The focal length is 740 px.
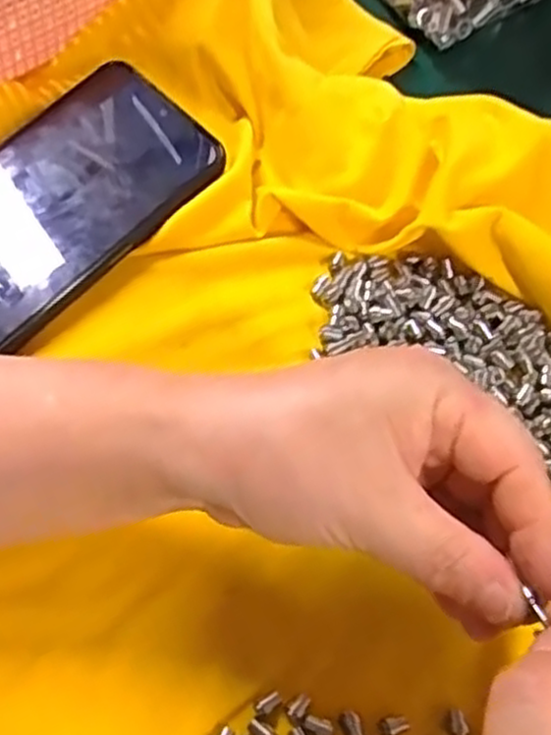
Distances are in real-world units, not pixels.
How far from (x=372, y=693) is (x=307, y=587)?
46 mm

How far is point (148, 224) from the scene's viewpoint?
0.341 metres

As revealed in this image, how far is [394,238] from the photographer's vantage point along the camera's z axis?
13.66 inches

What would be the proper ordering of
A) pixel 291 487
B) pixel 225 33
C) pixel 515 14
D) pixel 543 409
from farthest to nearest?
pixel 515 14, pixel 225 33, pixel 543 409, pixel 291 487

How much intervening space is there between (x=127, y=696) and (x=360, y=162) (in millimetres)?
250

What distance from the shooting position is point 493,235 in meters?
0.333

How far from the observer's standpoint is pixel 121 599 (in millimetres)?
268

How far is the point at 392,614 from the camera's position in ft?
0.894

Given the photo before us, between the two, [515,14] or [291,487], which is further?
[515,14]

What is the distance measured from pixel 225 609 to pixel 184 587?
0.018m

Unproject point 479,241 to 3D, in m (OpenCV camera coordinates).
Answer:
(0.087, -0.052, 0.333)

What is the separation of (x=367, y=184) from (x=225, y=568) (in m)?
0.186

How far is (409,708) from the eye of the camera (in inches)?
10.02

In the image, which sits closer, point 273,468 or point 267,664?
point 273,468

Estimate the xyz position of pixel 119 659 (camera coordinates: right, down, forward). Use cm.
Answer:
(-5.8, 10.8, 25.8)

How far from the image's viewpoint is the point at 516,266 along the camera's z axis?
0.337 meters

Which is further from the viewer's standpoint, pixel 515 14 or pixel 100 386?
pixel 515 14

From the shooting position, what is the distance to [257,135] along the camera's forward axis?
37.9cm

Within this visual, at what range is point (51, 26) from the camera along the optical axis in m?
0.368

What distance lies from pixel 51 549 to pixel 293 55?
0.250 m

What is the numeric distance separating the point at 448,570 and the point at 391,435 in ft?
0.133

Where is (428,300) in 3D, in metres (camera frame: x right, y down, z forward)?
(0.067, -0.028, 0.338)

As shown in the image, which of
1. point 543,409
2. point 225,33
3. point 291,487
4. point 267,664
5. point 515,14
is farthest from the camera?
point 515,14
